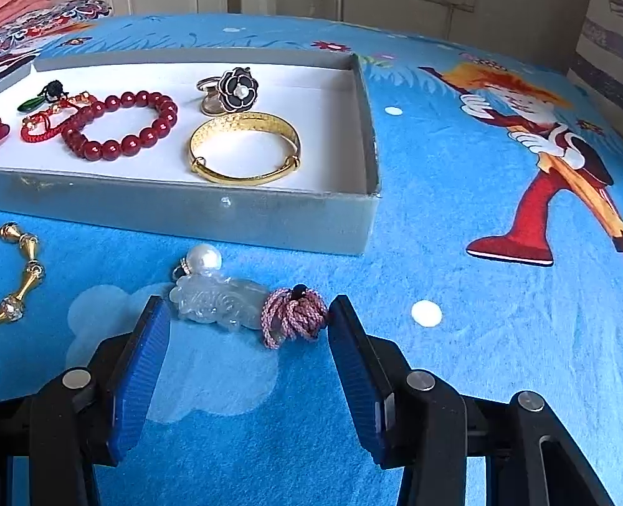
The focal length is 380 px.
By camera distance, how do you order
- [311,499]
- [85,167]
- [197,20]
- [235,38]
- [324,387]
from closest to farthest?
[311,499]
[324,387]
[85,167]
[235,38]
[197,20]

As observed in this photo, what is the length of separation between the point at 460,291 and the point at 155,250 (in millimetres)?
131

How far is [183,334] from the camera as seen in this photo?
5.13 inches

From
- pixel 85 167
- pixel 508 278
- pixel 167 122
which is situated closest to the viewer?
pixel 508 278

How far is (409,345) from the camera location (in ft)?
0.45

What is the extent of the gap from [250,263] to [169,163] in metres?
0.08

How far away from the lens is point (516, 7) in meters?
0.58

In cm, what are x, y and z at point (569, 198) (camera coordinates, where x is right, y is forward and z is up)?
(17.3, 21.1, 3.0)

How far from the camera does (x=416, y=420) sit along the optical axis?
75 millimetres

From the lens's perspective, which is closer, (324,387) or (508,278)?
(324,387)

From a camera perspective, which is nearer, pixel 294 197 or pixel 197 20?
pixel 294 197

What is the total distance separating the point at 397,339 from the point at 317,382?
34 millimetres

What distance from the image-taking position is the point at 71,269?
143 millimetres

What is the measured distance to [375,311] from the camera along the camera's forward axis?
145 millimetres

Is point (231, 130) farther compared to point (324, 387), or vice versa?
point (231, 130)

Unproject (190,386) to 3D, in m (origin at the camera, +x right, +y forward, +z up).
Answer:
(-0.038, 0.117, -0.045)

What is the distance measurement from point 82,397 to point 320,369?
7.9 centimetres

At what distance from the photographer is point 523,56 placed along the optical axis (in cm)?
63.9

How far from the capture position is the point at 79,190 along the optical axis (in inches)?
5.61

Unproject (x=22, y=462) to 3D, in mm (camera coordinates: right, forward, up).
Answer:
(-89, 85, -73)

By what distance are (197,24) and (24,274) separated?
1.367 ft

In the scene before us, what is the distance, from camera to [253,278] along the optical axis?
0.495 feet

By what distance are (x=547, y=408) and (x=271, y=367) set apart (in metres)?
0.09
